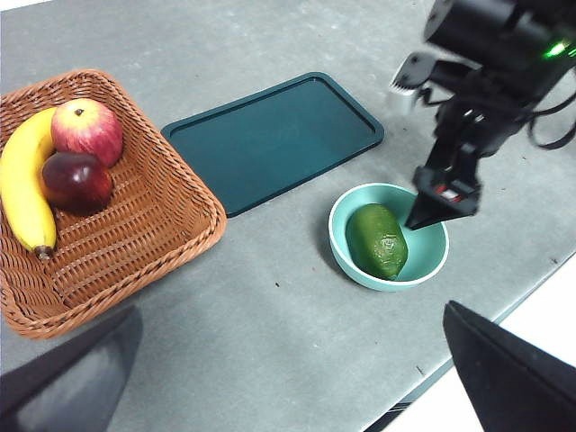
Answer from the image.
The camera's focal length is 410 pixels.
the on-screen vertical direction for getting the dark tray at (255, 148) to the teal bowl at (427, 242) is down
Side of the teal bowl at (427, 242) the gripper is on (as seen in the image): left
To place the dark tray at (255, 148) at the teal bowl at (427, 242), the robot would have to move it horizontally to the right in the image.
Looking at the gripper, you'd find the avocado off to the right in this shot.
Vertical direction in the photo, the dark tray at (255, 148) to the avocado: down.
